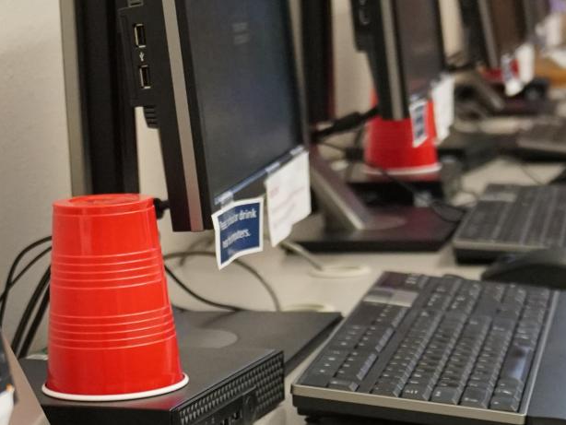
[INFO] longest extent of the red cup on computer tower located at 110,303: 0.12 m.
[INFO] viewer distance to the red cup on computer tower located at 110,303: 1.25 m.
[INFO] more distant of the black keyboard located at 438,343 / the computer mouse located at 546,268: The computer mouse.
